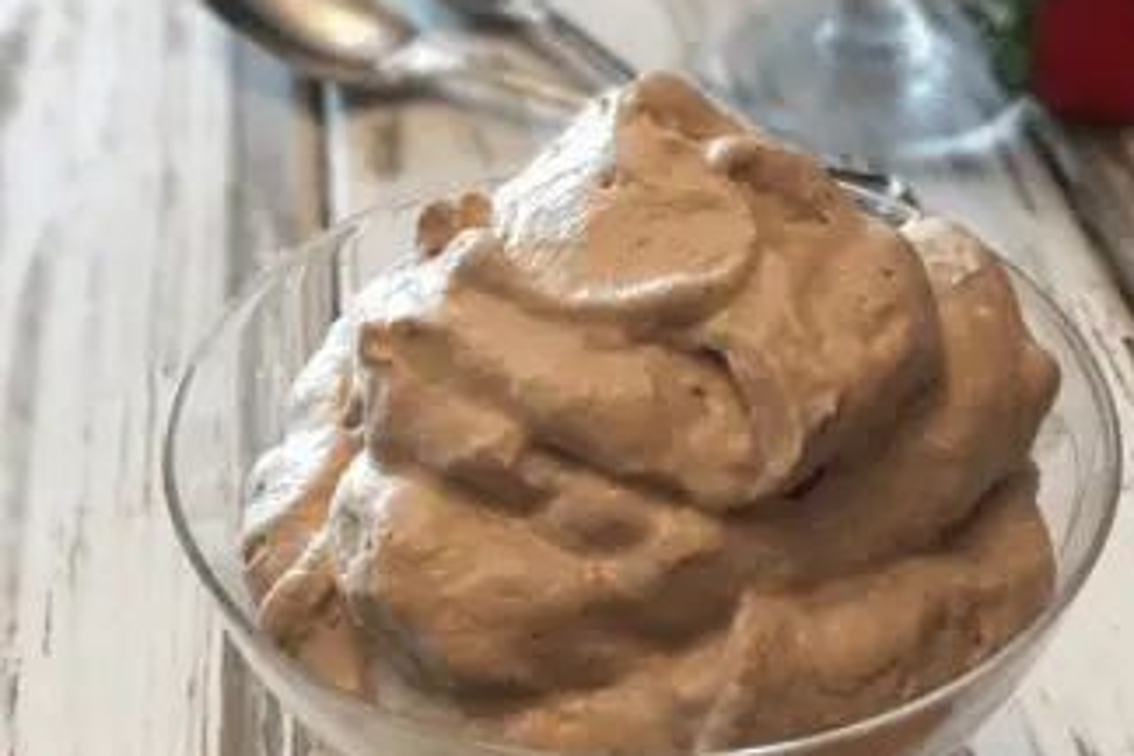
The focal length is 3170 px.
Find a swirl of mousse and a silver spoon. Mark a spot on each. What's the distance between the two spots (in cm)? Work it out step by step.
Swirl of mousse: pixel (659, 456), depth ≈ 28.7 cm
Silver spoon: pixel (390, 43), depth ≈ 46.8 cm
Difference in the image plane ≈ 7.7 cm
Depth difference = 46.8 - 28.7 = 18.1 cm
Straight-line distance = √(difference in the image plane² + depth difference²) = √(7.7² + 18.1²) = 19.7 cm
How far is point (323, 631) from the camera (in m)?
0.297
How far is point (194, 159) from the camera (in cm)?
45.0
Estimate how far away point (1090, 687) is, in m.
0.364
